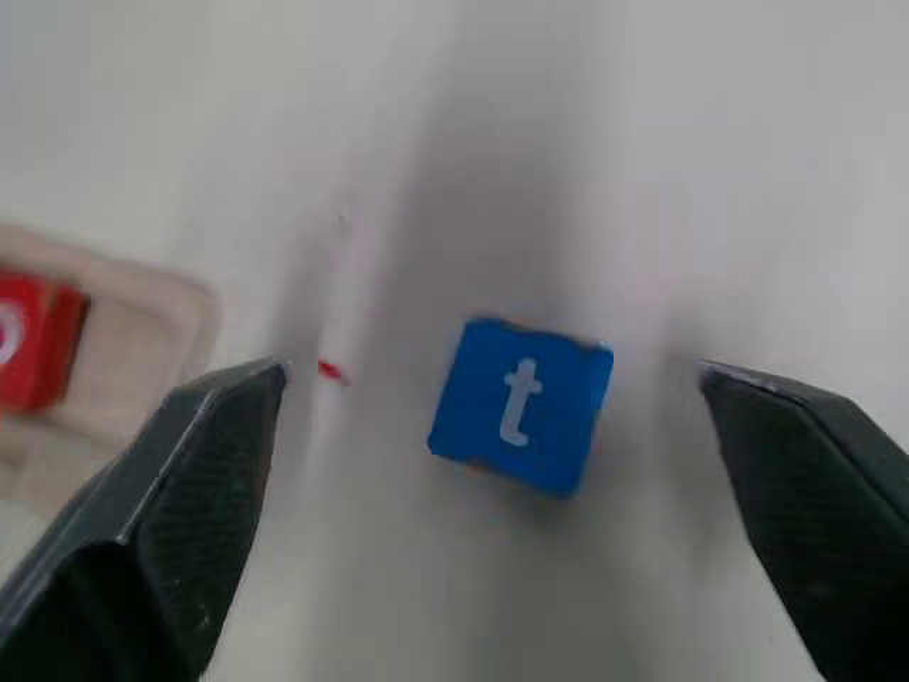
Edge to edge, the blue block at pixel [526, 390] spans three centimetres.
